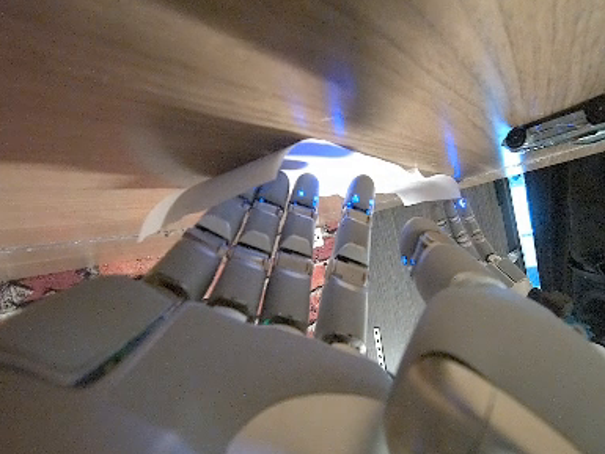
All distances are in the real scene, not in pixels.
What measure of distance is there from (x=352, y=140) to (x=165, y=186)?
0.09 meters

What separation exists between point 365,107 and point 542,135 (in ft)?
0.51

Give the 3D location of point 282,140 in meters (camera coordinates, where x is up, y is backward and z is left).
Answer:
(0.033, -0.147, 0.008)

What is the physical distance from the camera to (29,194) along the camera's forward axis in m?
0.14

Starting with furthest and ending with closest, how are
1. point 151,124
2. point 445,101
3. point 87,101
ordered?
point 445,101 > point 151,124 > point 87,101

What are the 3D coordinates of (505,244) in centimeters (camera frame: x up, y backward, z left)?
(-8.4, -173.7, -105.8)

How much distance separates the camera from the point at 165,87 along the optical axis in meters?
0.09

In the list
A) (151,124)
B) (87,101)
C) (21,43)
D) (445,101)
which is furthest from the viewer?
(445,101)

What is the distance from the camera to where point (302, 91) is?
10.5 centimetres

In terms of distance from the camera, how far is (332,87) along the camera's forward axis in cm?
10.7

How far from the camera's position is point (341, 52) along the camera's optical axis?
0.09 meters

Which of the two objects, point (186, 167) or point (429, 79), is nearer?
point (429, 79)

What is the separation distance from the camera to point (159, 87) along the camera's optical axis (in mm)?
87

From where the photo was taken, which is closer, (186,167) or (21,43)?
(21,43)

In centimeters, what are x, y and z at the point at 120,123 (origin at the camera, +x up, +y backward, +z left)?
(2.6, -10.2, 5.0)

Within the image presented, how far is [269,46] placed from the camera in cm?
7.9

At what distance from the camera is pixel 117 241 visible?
0.33 metres

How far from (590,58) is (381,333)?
7.071 ft

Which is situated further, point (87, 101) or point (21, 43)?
point (87, 101)

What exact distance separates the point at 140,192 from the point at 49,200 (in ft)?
0.12

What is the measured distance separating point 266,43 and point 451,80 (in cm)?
7.5

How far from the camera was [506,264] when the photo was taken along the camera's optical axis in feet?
1.50
